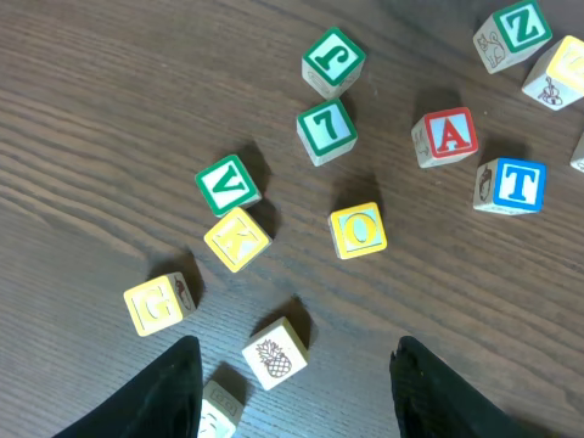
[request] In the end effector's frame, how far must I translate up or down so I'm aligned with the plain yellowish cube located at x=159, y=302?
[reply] 8.1 centimetres down
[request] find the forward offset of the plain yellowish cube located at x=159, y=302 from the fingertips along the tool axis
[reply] about 12.5 centimetres
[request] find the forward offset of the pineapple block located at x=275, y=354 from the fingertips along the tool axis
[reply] about 10.8 centimetres
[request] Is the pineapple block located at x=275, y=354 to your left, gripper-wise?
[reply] yes
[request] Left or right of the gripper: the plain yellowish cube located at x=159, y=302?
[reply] left
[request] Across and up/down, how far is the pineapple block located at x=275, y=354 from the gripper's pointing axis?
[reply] 1.0 centimetres left and 10.6 centimetres down
